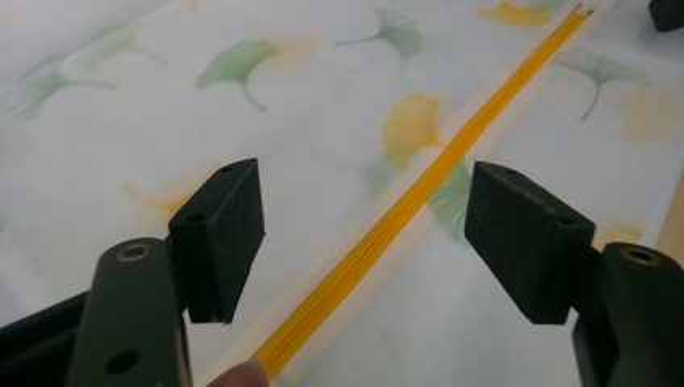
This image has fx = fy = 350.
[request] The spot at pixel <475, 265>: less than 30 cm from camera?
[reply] Yes
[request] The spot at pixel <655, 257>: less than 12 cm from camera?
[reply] Yes
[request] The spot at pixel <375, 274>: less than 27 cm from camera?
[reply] Yes
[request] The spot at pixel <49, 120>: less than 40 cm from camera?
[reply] Yes
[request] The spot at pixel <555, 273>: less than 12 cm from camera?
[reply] Yes
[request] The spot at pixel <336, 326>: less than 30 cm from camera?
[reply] Yes
